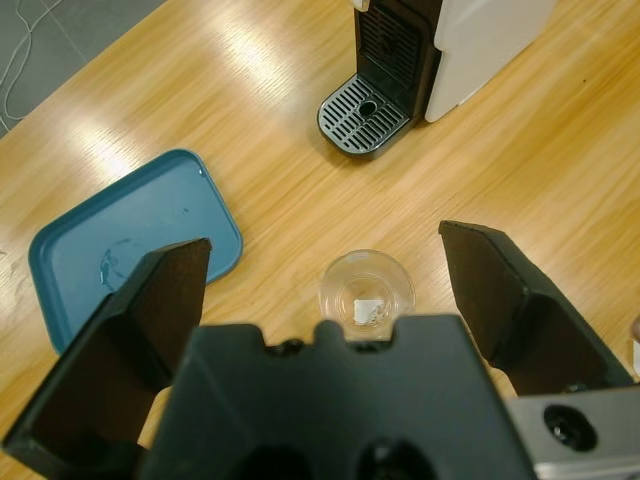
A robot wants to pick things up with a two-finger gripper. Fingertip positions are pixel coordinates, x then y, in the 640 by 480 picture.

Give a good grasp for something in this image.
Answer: [[114, 213], [115, 172]]

